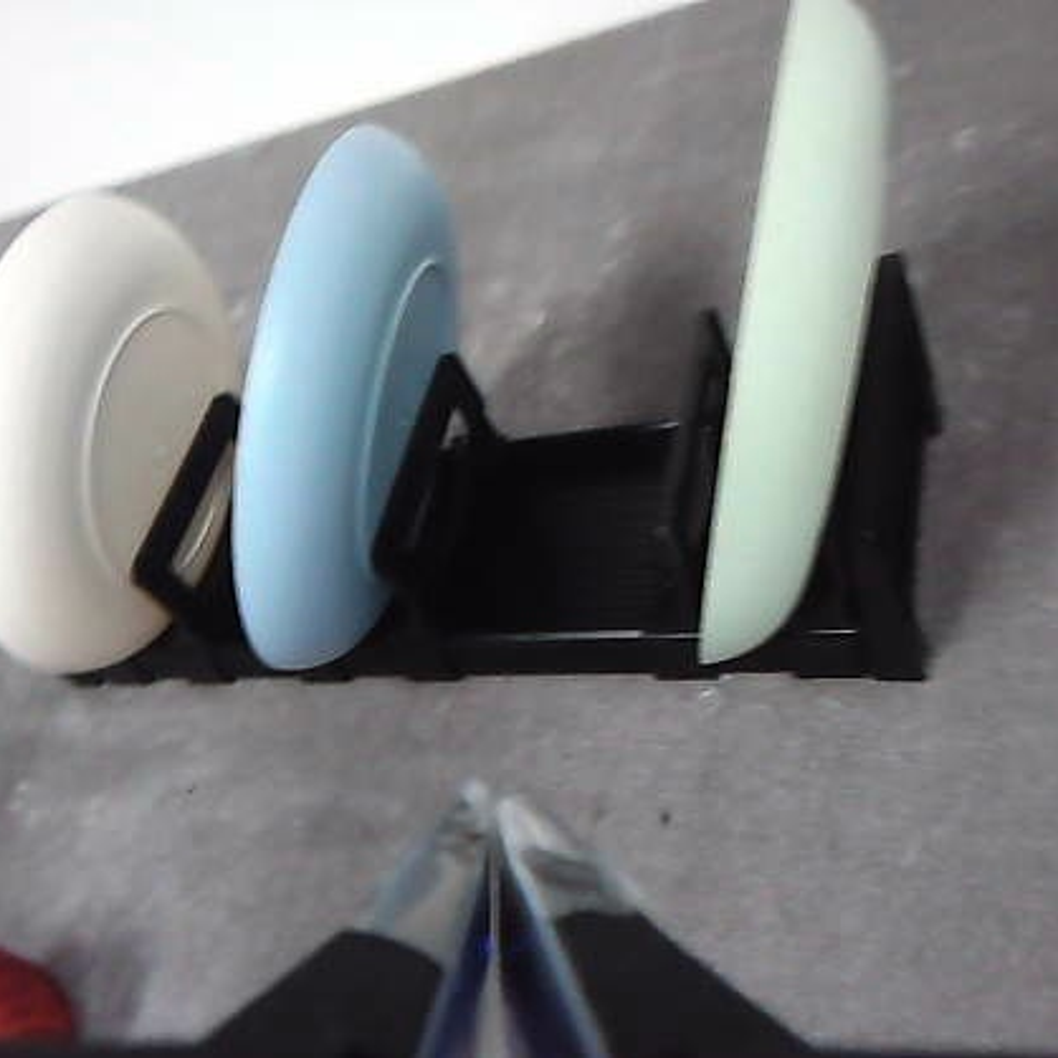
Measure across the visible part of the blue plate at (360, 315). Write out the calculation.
Real size ≈ 18.1 cm
Edge pixels: (269, 663), (406, 142)
Apparent size = √((406 − 269)² + (663 − 142)²) = 539 px
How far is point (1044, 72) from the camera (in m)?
0.511
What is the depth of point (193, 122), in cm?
85.8
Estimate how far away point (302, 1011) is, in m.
0.083
